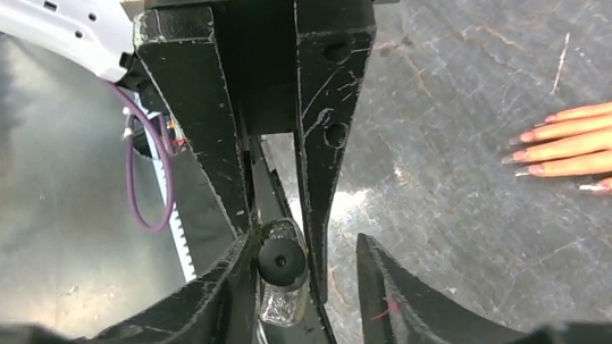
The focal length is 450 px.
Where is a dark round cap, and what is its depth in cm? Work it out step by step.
Position in the image: (282, 257)
Edges: (281, 238), (281, 286)
Span in pixels = 286 - 238 = 48 px
True span ≈ 1.7 cm
Depth = focal length * true span / span in pixels = 450 * 1.7 / 48 = 15.9 cm
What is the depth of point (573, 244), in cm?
40.6
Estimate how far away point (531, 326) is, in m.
0.401
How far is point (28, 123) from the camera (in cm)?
58.6
